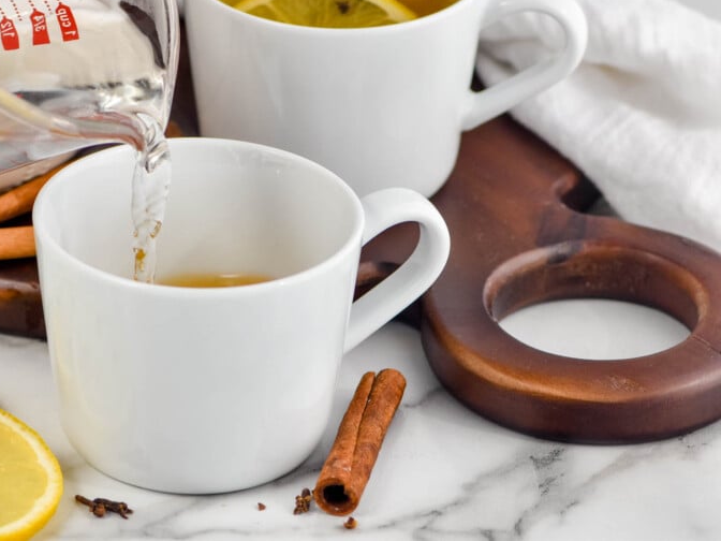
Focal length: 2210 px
closer: the white mug with tea at (211,332) or the point at (603,286): the white mug with tea at (211,332)
true distance the white mug with tea at (211,332) to the point at (603,286): 15.5 cm
measured distance the point at (424,98) to the point at (132,46): 10.3 cm
